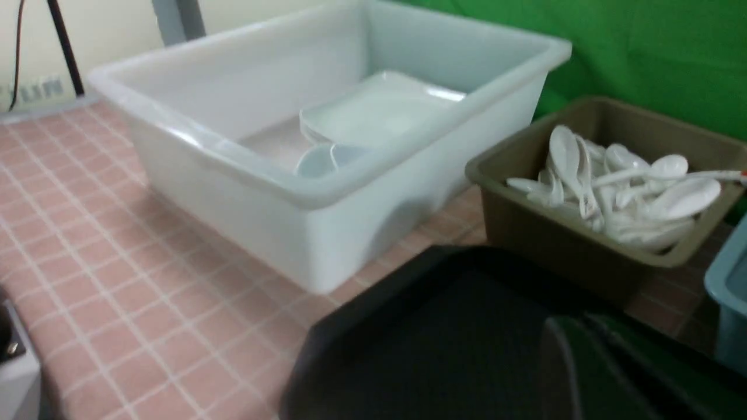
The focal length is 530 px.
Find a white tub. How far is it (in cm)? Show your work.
Location: (211, 95)
Edge pixels: (162, 193), (541, 89)
Size in the image = sqrt((541 - 162)^2 + (193 - 89)^2) = 393 px
True size ≈ 53.3 cm
Distance = focal length * true size / size in the image = 530 * 53.3 / 393 = 71.9 cm
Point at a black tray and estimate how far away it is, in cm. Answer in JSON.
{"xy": [421, 353], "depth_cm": 48.4}
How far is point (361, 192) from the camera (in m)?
0.51
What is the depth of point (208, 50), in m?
0.74
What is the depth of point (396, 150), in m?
0.52
